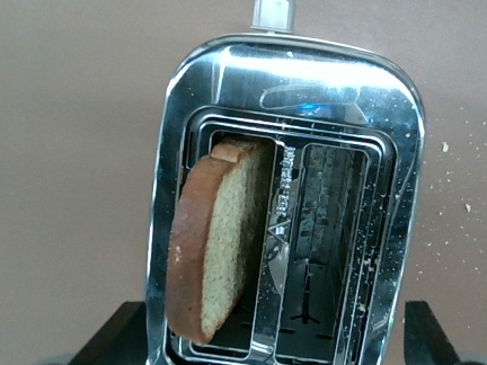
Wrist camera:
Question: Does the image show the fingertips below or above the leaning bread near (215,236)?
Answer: below

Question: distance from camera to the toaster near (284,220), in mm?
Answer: 248

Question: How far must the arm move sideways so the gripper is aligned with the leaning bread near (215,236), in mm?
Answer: 34 to the left

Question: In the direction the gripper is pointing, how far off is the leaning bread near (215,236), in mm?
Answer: 55

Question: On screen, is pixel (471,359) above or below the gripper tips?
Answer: below

